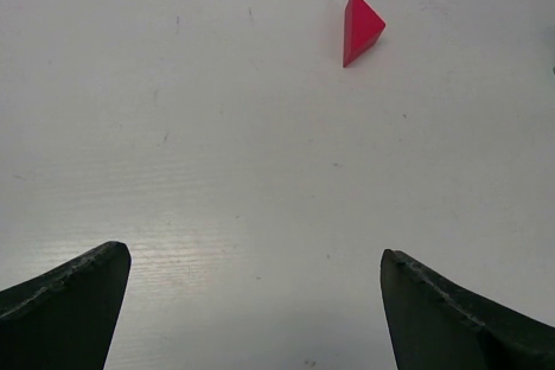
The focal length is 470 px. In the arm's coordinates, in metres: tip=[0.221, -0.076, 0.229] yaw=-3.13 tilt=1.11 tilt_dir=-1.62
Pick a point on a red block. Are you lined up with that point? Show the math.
Red block: pixel (363, 25)
Where the gripper would land, going straight down: (227, 289)
Error right in the image ≈ 0.106 m
Error up in the image ≈ 0.216 m
Image right, in the arm's axes = (cos(yaw), sin(yaw)) = (cos(-3.13), sin(-3.13)) = (-1.000, -0.012)
Image up, in the arm's axes = (-sin(yaw), cos(yaw)) = (0.012, -1.000)
Move = error right · image right + error up · image up = 0.106 · (-1.000, -0.012) + 0.216 · (0.012, -1.000) = (-0.103, -0.217) m
Goal = tip + move = (0.221, -0.076) + (-0.103, -0.217) = (0.118, -0.293) m
Length of the move = √((-0.103)² + (-0.217)²) = 0.240 m
Lined up (within 0.02 m)? 0.240 ≥ 0.02, so no
